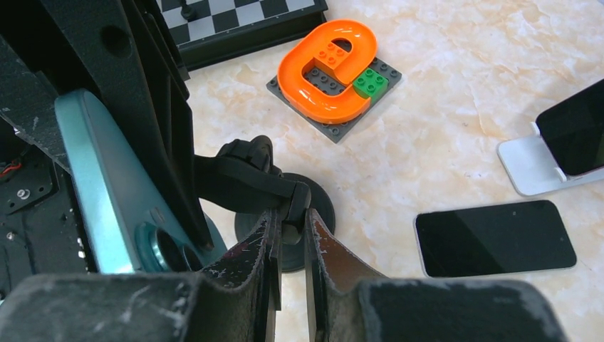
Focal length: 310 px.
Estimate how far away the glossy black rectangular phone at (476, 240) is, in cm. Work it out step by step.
Actual size ~ 14.6 cm
Endpoints: (420, 246), (566, 232)
Apparent size = sqrt((566 - 420)**2 + (246 - 232)**2) = 147 px
Distance = focal length * actual size / apparent size = 310 * 14.6 / 147 = 30.8 cm
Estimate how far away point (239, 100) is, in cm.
42.5
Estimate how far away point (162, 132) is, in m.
0.116
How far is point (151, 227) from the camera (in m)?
0.076
